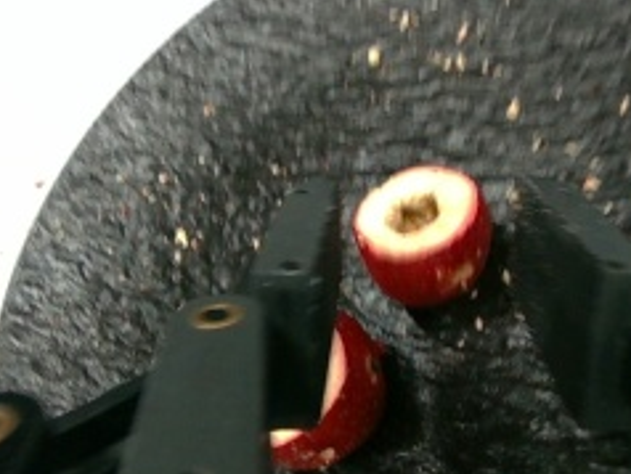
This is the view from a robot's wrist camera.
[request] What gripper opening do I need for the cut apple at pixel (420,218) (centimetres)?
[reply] For the cut apple at pixel (420,218), the width is 2.8 centimetres.
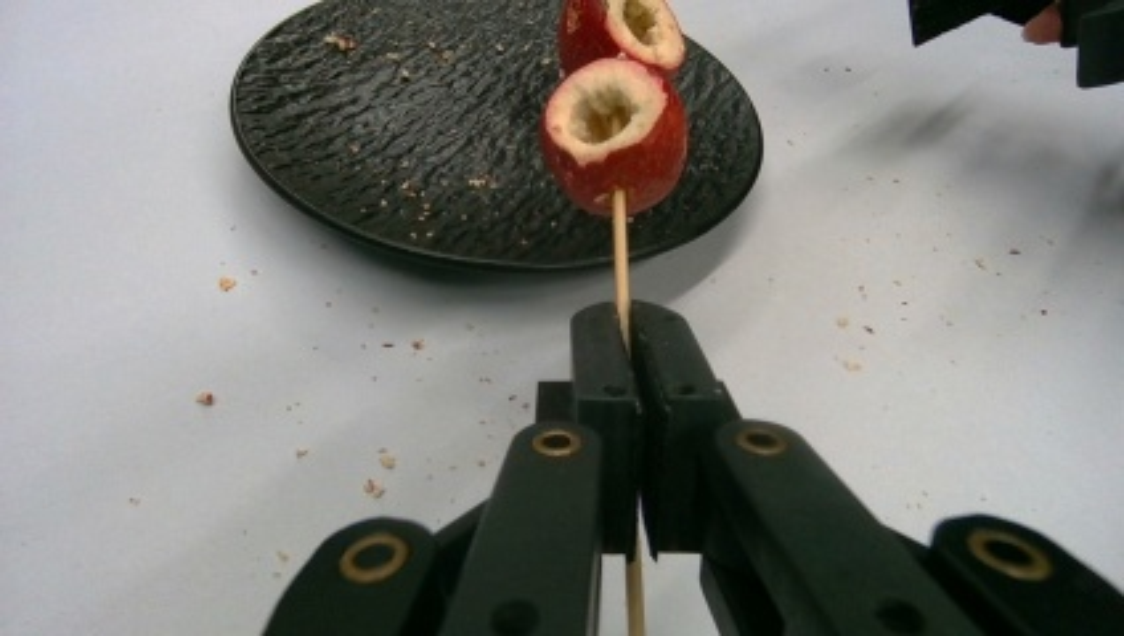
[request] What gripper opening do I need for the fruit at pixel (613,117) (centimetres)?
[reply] For the fruit at pixel (613,117), the width is 2.5 centimetres.
